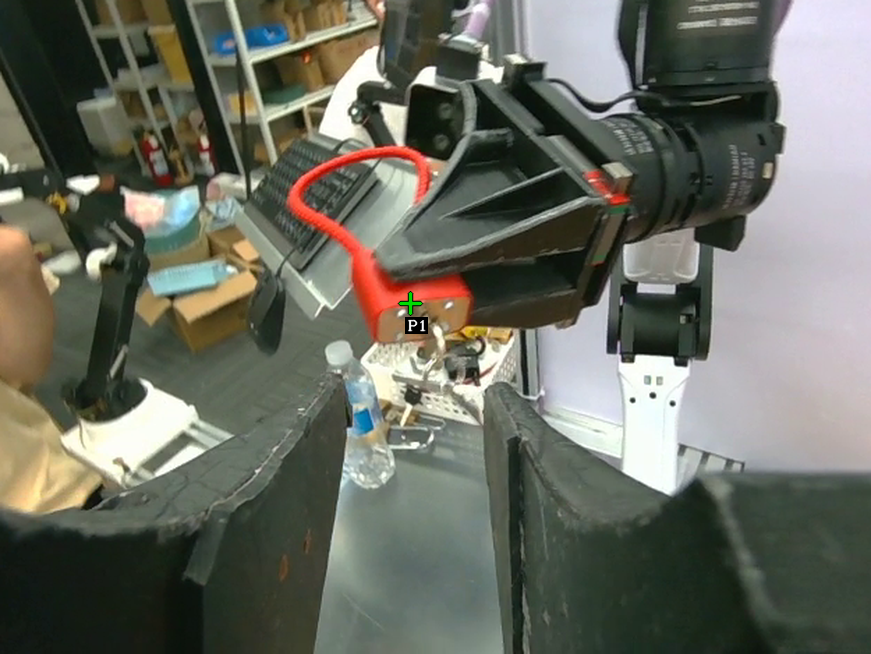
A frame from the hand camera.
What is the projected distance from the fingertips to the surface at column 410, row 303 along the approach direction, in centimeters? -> 4.0 centimeters or so.
